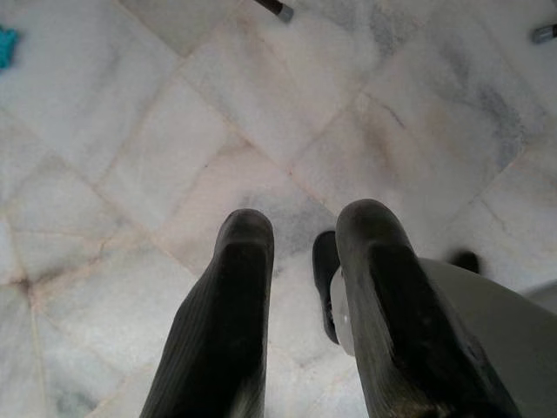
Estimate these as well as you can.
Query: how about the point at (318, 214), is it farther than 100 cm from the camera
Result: no
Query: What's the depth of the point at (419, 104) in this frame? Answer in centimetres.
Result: About 61.5 cm.
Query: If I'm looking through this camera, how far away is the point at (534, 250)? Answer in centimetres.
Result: The camera is 61.9 cm from the point at (534, 250).
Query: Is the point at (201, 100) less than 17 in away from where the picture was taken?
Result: no
